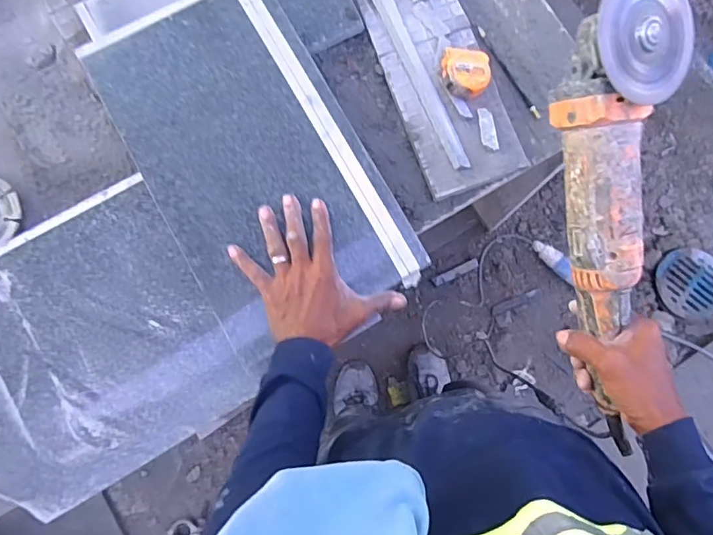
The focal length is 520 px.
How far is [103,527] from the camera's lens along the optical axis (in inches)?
52.83

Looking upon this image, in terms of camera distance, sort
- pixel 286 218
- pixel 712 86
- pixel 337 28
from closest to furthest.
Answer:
pixel 286 218 → pixel 337 28 → pixel 712 86

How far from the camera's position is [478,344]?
1.38m

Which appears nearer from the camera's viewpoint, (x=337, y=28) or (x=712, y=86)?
(x=337, y=28)

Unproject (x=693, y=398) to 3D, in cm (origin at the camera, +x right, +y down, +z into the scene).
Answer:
(87.6, 33.7, 132.2)

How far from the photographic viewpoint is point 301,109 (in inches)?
24.82

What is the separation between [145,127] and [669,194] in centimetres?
137.8

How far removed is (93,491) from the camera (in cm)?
60.6

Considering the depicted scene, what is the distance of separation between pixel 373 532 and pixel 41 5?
74.8cm

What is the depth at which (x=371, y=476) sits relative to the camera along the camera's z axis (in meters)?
0.32

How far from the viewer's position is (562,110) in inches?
17.61

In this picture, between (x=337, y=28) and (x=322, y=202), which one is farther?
(x=337, y=28)

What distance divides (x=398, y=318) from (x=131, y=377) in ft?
2.82

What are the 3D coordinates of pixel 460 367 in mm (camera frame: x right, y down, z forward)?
(277, 260, 1375)

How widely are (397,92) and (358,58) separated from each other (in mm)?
74

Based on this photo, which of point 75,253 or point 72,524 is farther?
point 72,524

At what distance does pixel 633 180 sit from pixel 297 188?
360mm

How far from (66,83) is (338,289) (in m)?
0.45

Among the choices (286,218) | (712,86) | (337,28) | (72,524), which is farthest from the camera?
(712,86)

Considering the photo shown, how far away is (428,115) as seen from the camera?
2.162 ft

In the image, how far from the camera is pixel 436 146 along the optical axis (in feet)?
2.15

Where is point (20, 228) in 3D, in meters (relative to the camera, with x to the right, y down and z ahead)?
(-0.404, -0.048, 0.654)

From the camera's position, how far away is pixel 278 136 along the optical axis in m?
0.63
